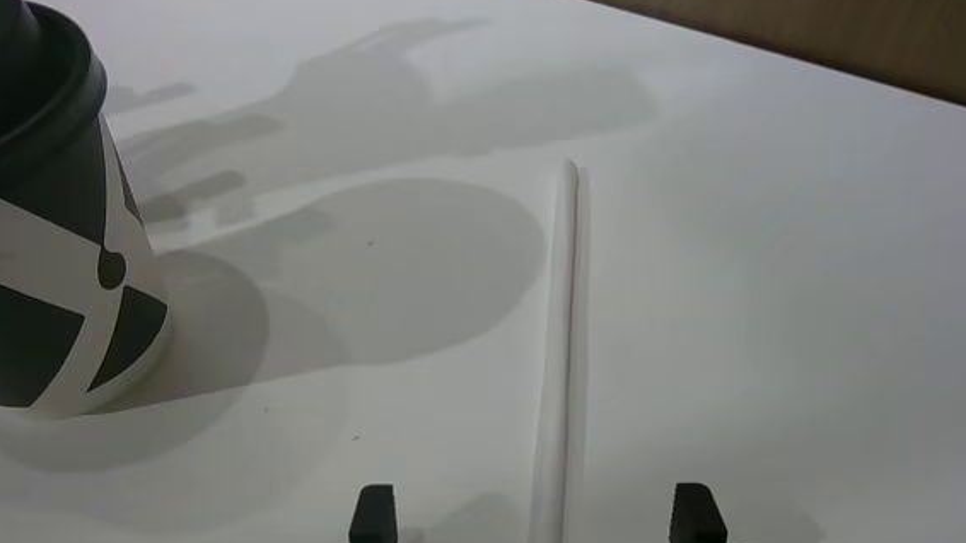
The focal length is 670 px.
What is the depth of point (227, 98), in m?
0.322
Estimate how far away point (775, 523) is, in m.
0.193
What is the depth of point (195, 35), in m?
0.360
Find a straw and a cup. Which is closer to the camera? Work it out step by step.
Straw: pixel (557, 378), depth ≈ 22.3 cm
Cup: pixel (28, 205), depth ≈ 14.9 cm
Comparison: 14.9 < 22.3
Closer: cup
